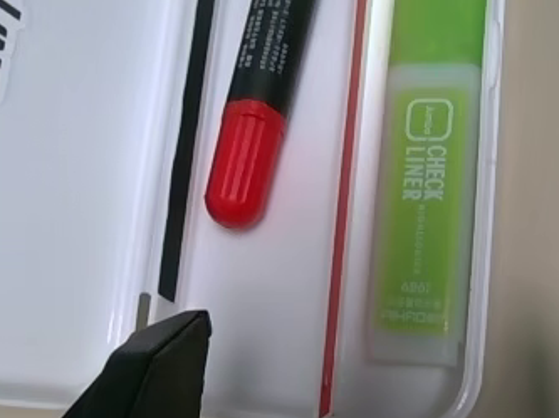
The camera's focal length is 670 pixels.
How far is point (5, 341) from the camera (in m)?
0.155
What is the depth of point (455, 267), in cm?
16.2
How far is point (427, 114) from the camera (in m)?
0.167
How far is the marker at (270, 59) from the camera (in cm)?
17.6
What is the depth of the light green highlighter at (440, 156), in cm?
17.1
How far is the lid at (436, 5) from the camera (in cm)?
17.7
